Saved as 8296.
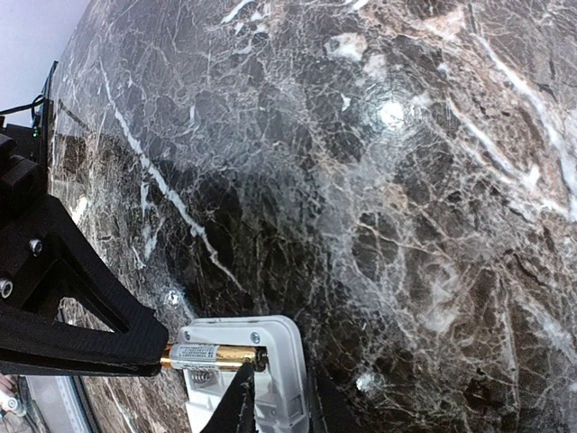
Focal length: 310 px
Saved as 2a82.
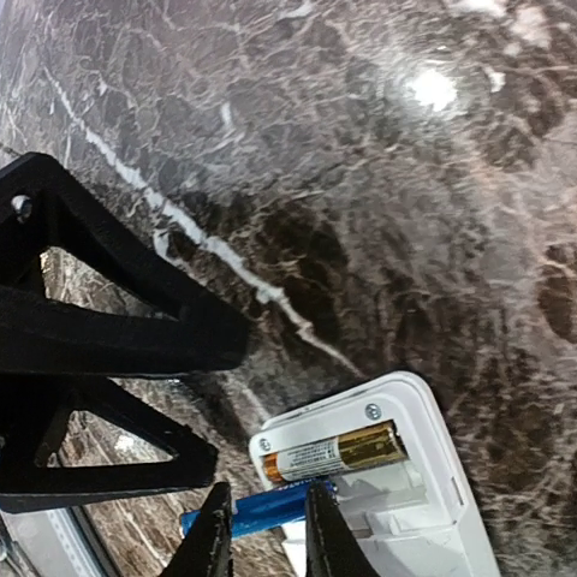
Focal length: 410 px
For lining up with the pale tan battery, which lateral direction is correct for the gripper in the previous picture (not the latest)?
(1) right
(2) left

2

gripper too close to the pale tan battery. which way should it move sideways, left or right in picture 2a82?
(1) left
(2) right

1

